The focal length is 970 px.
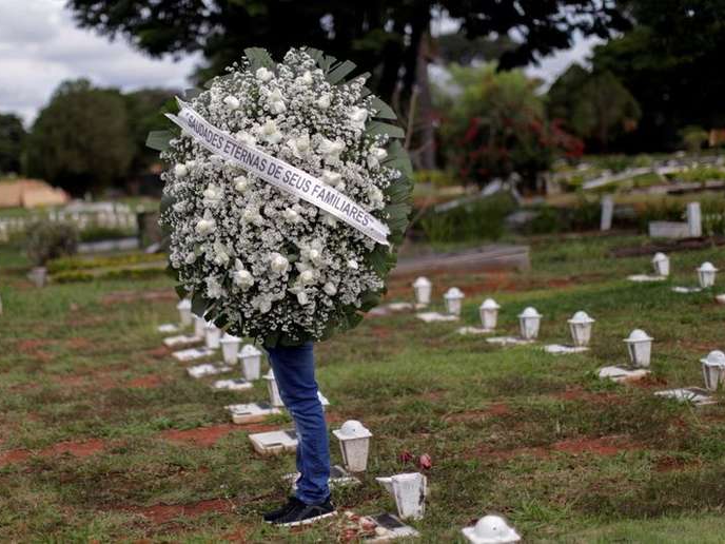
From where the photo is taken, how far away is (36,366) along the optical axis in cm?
957

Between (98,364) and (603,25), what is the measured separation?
12.4m

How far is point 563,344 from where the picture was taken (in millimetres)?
8602

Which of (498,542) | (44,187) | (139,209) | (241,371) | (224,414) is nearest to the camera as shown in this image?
(498,542)

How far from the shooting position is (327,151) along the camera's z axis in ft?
14.8

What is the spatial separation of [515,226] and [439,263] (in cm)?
549

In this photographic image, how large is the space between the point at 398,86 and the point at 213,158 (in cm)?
1939

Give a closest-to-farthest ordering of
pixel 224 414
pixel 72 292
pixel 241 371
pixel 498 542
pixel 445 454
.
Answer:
1. pixel 498 542
2. pixel 445 454
3. pixel 224 414
4. pixel 241 371
5. pixel 72 292

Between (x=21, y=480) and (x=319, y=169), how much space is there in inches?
110

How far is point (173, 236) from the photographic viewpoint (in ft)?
15.9

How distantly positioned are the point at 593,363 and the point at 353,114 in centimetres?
392

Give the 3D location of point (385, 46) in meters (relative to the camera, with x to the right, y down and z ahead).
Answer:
(0.41, -4.09, 17.66)

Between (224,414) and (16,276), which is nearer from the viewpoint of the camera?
(224,414)

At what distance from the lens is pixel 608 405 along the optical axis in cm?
647

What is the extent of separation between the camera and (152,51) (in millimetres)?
19930

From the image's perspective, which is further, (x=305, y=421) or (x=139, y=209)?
(x=139, y=209)

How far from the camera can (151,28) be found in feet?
61.1

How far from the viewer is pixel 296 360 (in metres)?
4.73

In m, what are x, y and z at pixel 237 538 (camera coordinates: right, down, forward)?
(-0.59, 1.25, 4.57)

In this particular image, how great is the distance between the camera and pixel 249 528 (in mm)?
4689

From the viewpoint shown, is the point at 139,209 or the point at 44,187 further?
the point at 44,187

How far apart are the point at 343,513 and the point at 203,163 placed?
6.01 feet

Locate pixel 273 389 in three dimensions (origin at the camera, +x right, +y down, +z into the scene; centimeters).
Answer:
(-66, 87, 718)
